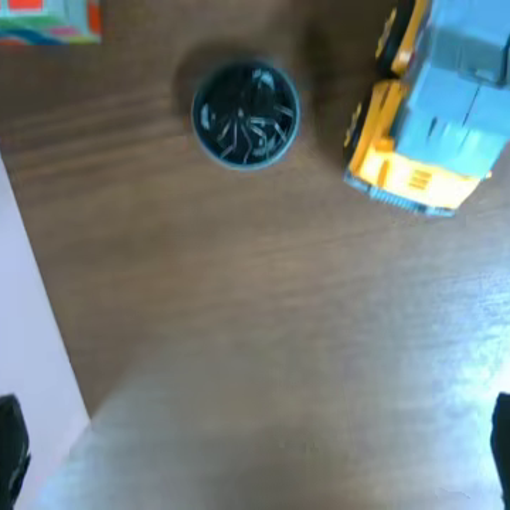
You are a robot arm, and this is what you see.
- After turning the printed photo 360 degrees, which side of the toy truck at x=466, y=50 is the multicoloured puzzle cube at x=6, y=21 on, left or right?
= left
- If this photo were rotated a quarter turn clockwise, which part would the multicoloured puzzle cube at x=6, y=21 end up in, top or bottom?
= top
- Would the toy truck survive a crop that discards everything to the left of the gripper?
= yes
